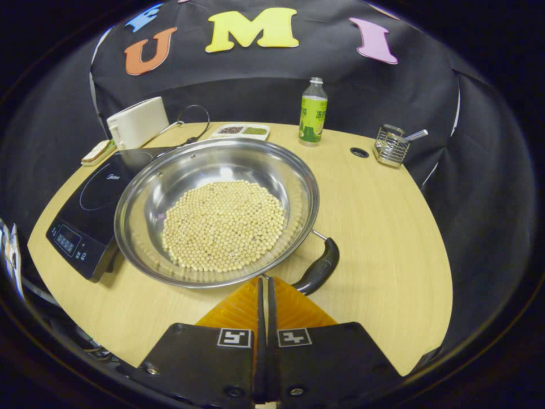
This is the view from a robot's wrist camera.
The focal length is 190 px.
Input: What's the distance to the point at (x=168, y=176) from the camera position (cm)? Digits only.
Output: 27.6
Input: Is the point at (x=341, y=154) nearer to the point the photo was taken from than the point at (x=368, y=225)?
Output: nope
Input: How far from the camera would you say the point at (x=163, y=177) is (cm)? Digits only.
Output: 27.0
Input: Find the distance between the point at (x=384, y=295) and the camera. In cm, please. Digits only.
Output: 18.5
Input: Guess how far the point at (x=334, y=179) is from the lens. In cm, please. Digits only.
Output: 36.4
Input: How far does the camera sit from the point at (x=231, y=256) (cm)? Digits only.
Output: 21.5
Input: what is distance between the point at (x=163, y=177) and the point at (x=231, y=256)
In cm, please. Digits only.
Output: 19.5
